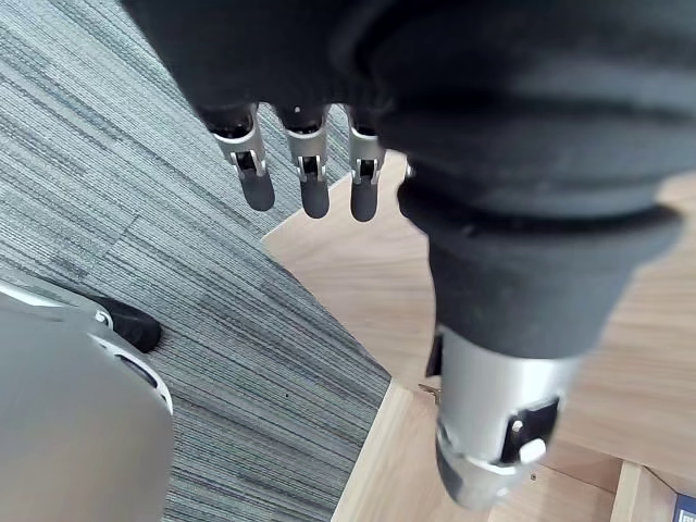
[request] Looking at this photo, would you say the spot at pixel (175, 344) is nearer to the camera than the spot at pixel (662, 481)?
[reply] No.
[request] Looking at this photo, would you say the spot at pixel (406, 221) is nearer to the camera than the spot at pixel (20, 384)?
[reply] No.
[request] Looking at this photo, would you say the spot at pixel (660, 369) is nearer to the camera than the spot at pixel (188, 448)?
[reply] Yes.
